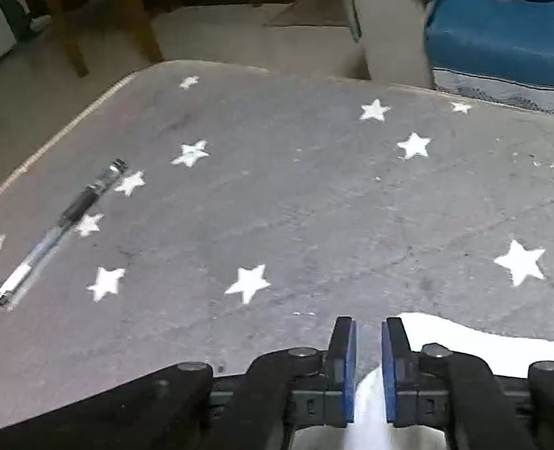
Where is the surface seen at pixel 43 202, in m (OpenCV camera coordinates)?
(-0.196, -0.017, 0.393)

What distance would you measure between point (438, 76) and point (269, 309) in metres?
0.996

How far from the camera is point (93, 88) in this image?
2.361 meters

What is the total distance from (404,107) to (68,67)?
2.885 meters

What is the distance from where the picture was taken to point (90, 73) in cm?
252.0

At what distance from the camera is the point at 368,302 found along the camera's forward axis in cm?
23.5

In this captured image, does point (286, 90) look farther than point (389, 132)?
Yes

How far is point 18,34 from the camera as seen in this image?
3737 mm

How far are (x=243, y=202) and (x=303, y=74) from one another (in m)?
0.149

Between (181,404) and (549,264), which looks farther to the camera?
(549,264)

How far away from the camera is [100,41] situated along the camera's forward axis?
282.2 cm

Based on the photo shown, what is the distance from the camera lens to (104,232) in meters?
0.337

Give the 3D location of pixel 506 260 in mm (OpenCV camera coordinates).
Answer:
(109, 18, 224)

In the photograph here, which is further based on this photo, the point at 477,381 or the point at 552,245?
the point at 552,245

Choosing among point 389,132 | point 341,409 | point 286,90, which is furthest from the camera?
point 286,90

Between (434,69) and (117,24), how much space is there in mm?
2480

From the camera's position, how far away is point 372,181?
0.291m

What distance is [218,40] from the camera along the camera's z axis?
225.9 cm

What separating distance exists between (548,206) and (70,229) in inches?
12.47

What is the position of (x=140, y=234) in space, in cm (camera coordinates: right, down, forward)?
(-8.9, 0.7, 32.4)

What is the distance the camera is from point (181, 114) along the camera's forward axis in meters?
0.420

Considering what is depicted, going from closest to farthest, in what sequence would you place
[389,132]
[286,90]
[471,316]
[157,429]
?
[157,429] → [471,316] → [389,132] → [286,90]

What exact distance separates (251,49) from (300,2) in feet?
1.527
